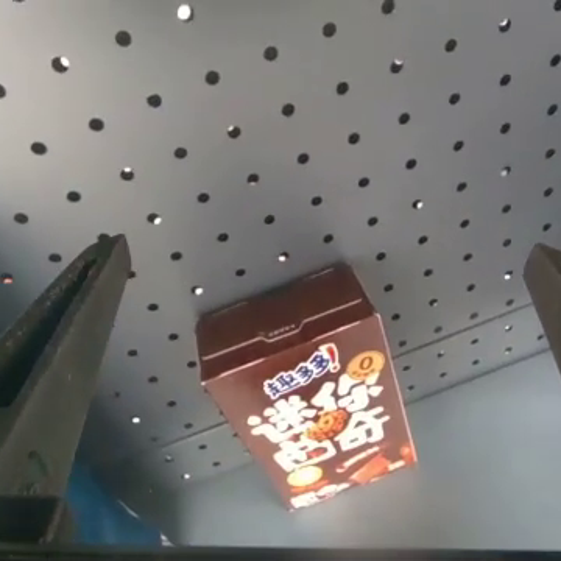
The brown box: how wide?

3.4 in.

